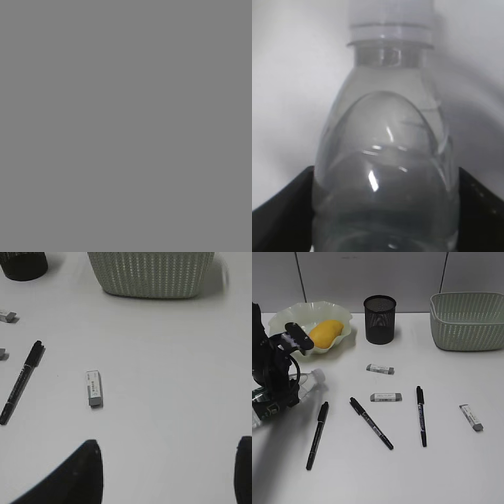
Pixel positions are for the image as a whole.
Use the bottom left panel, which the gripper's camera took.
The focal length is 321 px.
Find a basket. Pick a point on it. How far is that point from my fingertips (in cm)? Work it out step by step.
Where the fingertips would meet: pixel (170, 465), depth ≈ 12.1 cm
Basket: pixel (153, 271), depth ≈ 49.3 cm
Ahead = object depth - fingertip depth = 49.3 - 12.1 = 37.2 cm
Right of the fingertips ≈ -2.9 cm
Down from the fingertips ≈ -21.7 cm
Straight-line distance = √(ahead² + right² + down²) = √(37.2² + (-2.9)² + (-21.7)²) = 43.2 cm
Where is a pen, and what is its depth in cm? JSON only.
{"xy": [20, 382], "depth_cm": 41.7}
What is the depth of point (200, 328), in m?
0.501
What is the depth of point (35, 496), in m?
0.081
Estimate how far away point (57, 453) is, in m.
0.365
